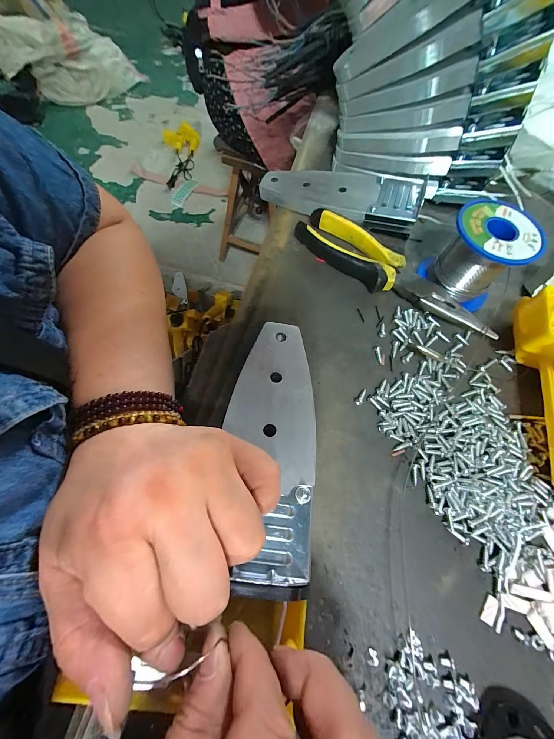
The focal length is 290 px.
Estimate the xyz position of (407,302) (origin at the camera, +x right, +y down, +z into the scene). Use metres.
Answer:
(0.117, -0.060, 0.259)

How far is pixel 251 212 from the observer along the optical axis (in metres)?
1.311

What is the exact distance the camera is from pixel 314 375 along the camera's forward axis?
0.225 metres

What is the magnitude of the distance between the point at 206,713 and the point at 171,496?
7.4 cm

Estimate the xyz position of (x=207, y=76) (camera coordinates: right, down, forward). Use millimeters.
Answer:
(-157, -663, 654)

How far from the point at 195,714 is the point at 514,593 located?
0.609 ft

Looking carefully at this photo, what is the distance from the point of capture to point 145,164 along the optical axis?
1393mm

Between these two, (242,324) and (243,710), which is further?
(242,324)

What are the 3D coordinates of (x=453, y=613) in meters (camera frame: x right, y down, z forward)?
(0.104, 0.143, 0.170)

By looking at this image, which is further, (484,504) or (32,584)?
(484,504)

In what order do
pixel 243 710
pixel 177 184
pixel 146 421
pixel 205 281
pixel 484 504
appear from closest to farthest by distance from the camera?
pixel 243 710 < pixel 146 421 < pixel 484 504 < pixel 205 281 < pixel 177 184

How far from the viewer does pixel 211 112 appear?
0.731 meters

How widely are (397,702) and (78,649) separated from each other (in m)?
0.161

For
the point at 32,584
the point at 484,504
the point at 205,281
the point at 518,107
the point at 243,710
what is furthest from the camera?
the point at 205,281

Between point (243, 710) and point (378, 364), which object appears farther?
point (378, 364)

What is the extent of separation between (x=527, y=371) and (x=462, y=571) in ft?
0.544

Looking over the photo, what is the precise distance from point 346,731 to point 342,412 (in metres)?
0.152

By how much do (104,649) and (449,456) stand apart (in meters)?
0.212

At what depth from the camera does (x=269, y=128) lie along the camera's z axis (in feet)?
2.224

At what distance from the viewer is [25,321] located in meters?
0.152

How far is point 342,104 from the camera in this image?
0.925 ft

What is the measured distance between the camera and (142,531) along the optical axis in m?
0.106

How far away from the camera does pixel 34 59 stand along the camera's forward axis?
127.6 cm
